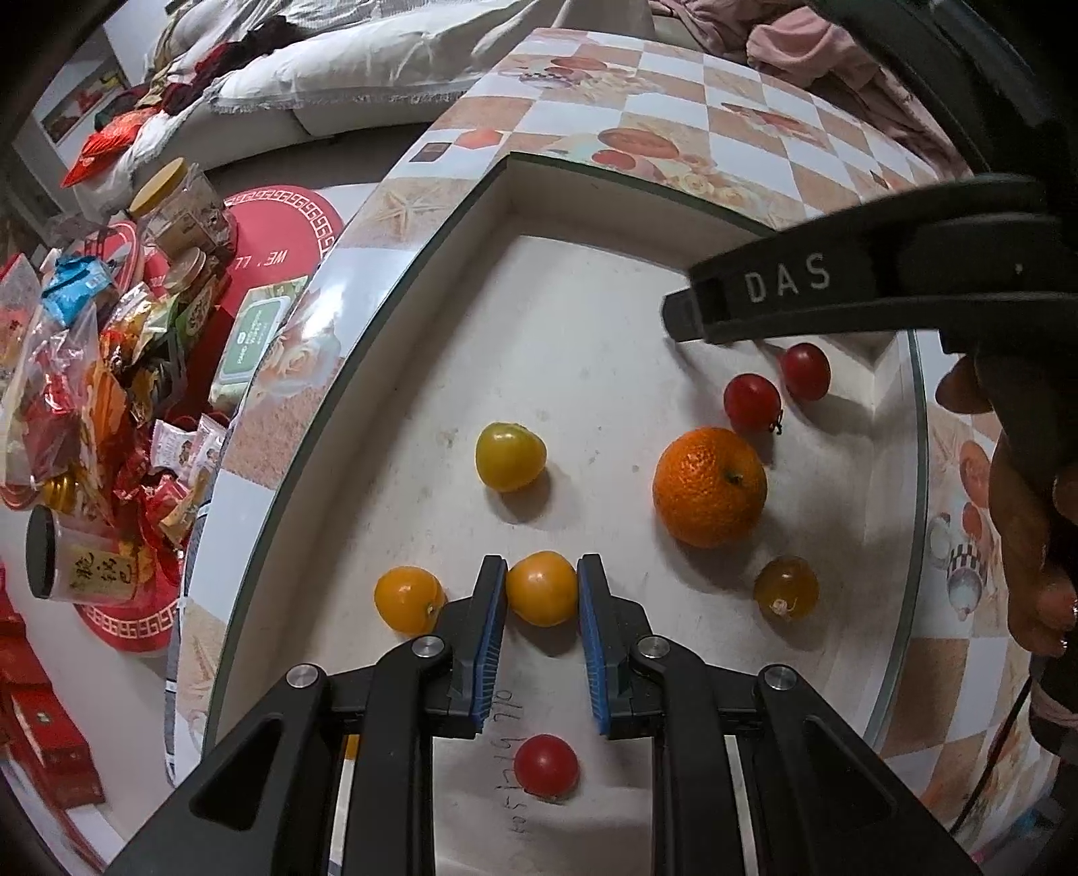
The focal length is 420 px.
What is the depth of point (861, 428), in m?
0.149
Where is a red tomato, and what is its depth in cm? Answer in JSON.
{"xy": [544, 765], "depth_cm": 9.8}
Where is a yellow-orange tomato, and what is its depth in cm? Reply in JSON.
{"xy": [409, 597], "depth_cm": 11.2}
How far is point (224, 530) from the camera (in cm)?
14.0
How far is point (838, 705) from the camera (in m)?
0.107
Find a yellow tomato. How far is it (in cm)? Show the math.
Pixel: (511, 454)
Opposite edges: (476, 457), (546, 457)
Size in the image = 546 - 476 = 70 px
True size: about 2.2 cm
Distance = focal length * true size / size in the image = 420 * 2.2 / 70 = 13.2 cm
